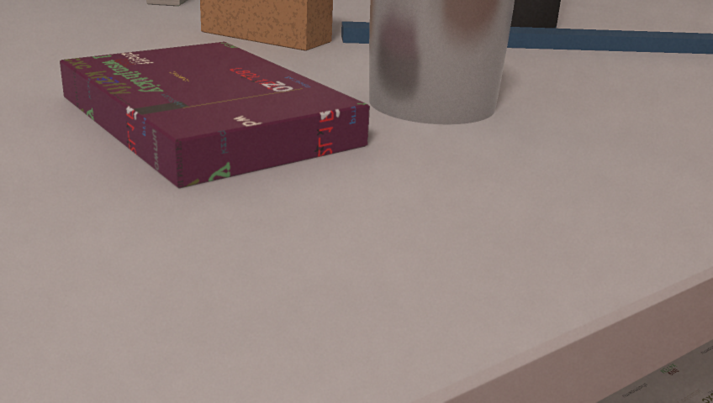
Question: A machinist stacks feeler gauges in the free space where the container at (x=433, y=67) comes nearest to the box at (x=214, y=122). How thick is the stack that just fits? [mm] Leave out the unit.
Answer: 31

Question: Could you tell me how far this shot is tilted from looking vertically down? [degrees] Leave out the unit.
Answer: 65

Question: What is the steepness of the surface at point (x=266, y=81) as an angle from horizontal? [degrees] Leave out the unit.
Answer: 0

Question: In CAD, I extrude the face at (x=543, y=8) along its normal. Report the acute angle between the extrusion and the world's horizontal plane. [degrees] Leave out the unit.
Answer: 0

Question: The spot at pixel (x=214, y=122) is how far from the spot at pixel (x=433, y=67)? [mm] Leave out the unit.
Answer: 101

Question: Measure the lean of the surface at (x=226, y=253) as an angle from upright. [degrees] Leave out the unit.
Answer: 90

